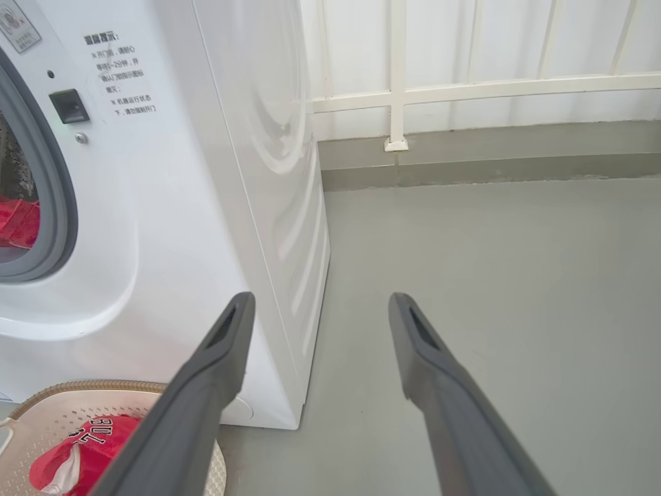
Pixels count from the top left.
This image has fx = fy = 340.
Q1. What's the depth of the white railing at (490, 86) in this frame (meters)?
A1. 0.986

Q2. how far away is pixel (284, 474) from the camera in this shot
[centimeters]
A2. 44.4

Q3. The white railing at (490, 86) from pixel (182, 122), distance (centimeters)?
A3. 102.9

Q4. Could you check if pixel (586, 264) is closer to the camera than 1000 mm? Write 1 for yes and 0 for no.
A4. 1

